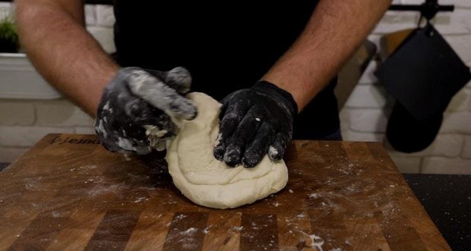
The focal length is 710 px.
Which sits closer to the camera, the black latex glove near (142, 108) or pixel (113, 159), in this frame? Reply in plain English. The black latex glove near (142, 108) is closest.
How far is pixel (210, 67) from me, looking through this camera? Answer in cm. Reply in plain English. I'd say 122.9 cm.
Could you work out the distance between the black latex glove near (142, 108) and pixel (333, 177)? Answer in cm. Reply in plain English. Close to 33.1 cm.
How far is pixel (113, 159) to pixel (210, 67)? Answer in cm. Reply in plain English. That's roughly 23.3 cm.
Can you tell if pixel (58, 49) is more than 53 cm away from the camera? yes
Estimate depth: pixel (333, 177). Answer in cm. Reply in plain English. Depth: 109.1 cm.
